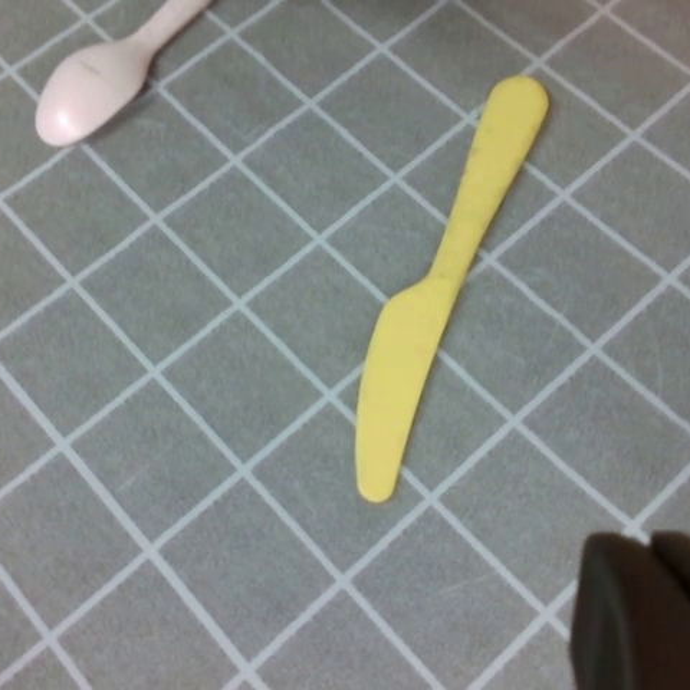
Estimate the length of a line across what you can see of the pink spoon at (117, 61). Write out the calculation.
True size ≈ 2.3 cm
Endpoints: (99, 43), (141, 85)
Size in pixels = sqrt((141 - 99)^2 + (85 - 43)^2) = 59 px
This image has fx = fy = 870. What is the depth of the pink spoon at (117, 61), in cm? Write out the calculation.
Distance from the camera = focal length * true size / size in pixels = 870 * 2.3 / 59 = 33.9 cm
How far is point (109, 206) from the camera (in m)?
0.327
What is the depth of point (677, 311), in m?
0.302
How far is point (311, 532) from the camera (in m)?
0.277
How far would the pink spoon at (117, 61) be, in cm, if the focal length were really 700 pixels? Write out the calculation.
Distance from the camera = focal length * true size / size in pixels = 700 * 2.3 / 59 = 27.3 cm
